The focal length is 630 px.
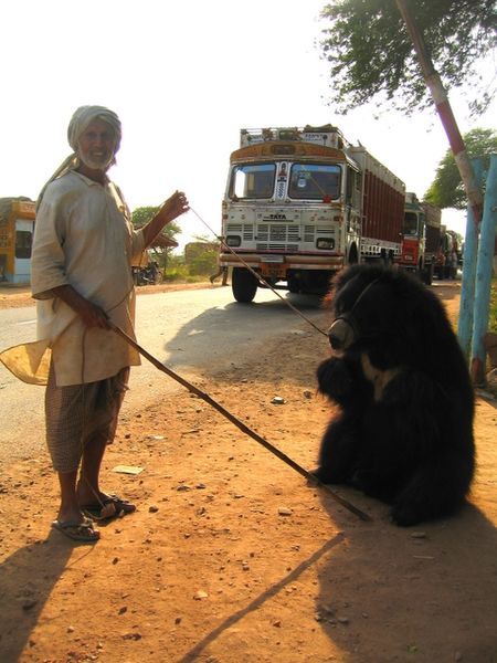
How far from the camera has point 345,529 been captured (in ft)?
9.98

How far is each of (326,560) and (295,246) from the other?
987cm

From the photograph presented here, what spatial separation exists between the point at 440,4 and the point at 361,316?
8638 millimetres

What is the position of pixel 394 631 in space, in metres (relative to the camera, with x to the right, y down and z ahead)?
(0.51, 1.05, 2.23)

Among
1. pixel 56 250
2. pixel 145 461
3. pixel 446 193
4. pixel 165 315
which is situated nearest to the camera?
pixel 56 250

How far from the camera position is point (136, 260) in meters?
3.24

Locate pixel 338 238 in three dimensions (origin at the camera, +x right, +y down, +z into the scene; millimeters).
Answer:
(1712, -1775, 12039)

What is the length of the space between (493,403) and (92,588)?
174 inches

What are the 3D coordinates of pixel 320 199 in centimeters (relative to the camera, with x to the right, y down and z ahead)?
(139, -253, 1215)

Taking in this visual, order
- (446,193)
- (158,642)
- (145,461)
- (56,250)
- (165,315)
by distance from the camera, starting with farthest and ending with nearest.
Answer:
1. (446,193)
2. (165,315)
3. (145,461)
4. (56,250)
5. (158,642)

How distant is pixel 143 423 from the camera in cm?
485

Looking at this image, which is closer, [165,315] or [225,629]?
[225,629]

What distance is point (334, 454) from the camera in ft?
11.5

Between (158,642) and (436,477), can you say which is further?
(436,477)

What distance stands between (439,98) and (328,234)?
23.5 ft

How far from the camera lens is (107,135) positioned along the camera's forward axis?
110 inches

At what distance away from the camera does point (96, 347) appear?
285 cm

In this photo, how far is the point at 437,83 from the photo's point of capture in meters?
4.96

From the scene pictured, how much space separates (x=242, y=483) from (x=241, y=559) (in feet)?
2.91

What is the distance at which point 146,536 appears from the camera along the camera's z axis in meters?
2.93

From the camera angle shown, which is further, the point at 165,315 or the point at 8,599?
the point at 165,315

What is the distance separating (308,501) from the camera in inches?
133

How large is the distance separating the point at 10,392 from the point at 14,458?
6.34ft
